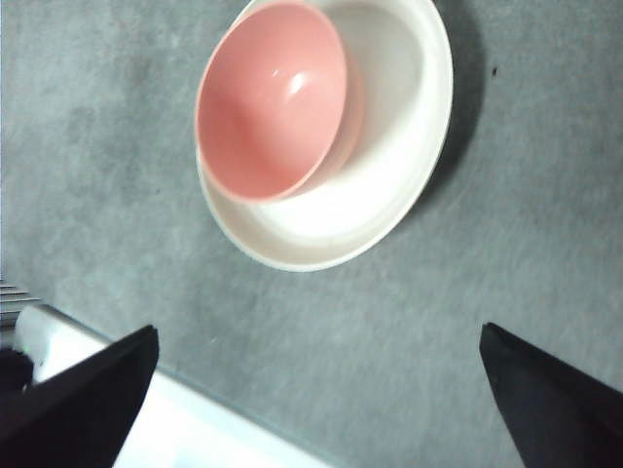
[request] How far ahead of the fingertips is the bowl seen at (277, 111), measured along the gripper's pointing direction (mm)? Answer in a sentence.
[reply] The bowl seen at (277, 111) lies ahead of the gripper tips, along the gripper axis, by 232 mm.
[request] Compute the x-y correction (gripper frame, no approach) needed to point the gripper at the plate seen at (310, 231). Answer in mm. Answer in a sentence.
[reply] To line the gripper up with the plate seen at (310, 231) in its own frame, it should move 7 mm left and 37 mm down.
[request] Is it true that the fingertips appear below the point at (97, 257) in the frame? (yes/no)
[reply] Yes.
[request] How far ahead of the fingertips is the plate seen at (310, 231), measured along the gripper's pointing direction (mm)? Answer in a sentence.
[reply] The plate seen at (310, 231) lies ahead of the gripper tips, along the gripper axis, by 180 mm.
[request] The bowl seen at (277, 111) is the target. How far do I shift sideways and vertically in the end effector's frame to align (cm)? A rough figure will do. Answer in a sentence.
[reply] Aligning the claw with the bowl seen at (277, 111) in the gripper's frame takes 3 cm left and 4 cm up.
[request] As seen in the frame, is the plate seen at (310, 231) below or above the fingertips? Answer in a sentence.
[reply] In the frame, the plate seen at (310, 231) is above the fingertips.
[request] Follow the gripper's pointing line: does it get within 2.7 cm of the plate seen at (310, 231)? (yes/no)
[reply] No
